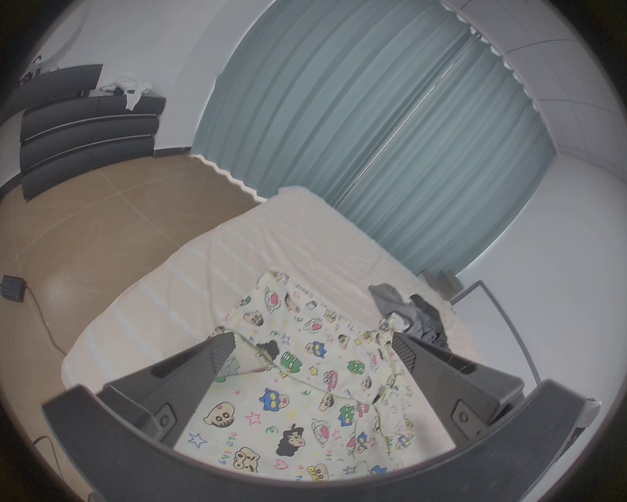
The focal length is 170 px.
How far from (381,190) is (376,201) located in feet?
0.359

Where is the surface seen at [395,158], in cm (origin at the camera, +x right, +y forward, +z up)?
(70.2, 123.8, 77.8)

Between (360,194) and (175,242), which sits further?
(360,194)

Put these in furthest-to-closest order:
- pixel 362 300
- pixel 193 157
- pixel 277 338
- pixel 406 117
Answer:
pixel 193 157 → pixel 406 117 → pixel 362 300 → pixel 277 338

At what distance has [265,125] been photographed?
127.9 cm

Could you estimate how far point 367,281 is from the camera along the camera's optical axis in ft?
2.551

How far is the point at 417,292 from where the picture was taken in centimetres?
111.5

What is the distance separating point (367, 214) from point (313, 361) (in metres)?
1.431

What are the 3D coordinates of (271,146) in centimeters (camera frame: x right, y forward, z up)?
(-37.8, 137.8, 95.6)

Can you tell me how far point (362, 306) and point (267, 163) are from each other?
1.483 metres

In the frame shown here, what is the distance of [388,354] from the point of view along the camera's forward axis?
1.600 feet

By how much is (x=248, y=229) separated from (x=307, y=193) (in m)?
0.752

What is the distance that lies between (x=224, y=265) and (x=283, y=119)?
144.3cm

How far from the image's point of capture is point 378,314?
64.4cm

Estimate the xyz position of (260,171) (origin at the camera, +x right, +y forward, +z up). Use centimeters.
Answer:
(-51.8, 152.1, 77.7)

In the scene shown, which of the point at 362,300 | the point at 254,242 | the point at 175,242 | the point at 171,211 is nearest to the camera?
the point at 254,242

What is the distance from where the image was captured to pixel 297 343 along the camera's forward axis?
1.174ft

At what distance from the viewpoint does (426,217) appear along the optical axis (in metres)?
1.437

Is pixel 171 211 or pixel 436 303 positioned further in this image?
pixel 436 303

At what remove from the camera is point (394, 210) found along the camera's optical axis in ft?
4.815

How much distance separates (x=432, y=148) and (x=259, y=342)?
174.7 cm

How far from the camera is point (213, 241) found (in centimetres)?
43.1

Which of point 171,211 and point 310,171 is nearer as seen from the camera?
point 171,211
